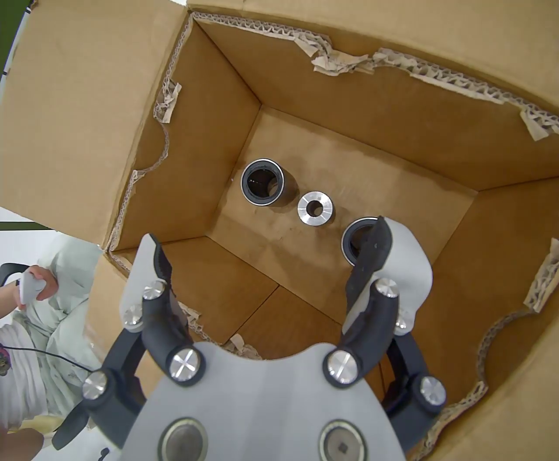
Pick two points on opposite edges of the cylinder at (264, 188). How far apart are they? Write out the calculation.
Physical size ≈ 5.0 cm
Opposite edges: (253, 204), (281, 167)
Size in pixels = √((281 − 253)² + (204 − 167)²) = 46 px
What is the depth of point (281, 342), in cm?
19.2
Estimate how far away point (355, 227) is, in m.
0.19
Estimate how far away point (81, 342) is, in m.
0.51
